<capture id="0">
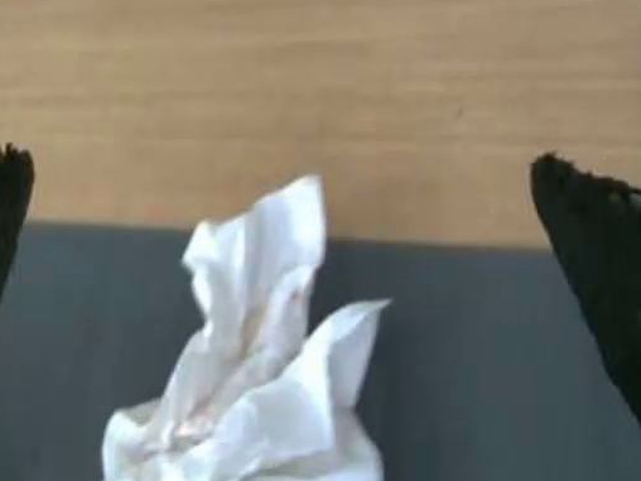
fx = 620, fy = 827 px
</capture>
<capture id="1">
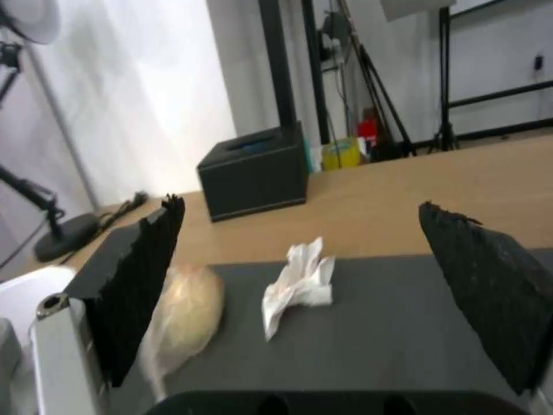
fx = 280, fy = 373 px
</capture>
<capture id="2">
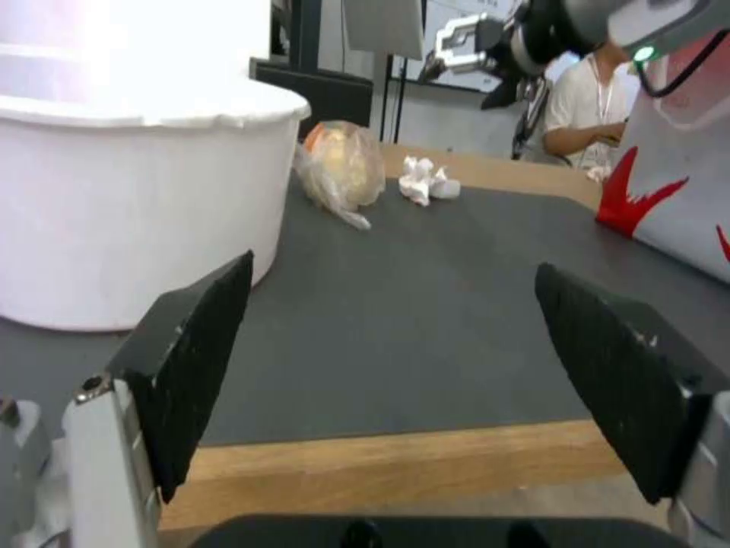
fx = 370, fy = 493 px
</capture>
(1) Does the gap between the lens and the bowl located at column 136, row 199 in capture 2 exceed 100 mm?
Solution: Yes.
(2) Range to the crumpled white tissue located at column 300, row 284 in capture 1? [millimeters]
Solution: 339
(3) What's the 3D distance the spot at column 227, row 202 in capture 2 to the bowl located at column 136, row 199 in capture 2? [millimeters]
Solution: 43
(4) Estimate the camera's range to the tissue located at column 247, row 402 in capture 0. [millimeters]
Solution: 189
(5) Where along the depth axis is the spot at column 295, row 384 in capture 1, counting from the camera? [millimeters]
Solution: 271
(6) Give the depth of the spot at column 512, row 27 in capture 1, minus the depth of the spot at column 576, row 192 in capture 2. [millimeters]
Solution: 1548
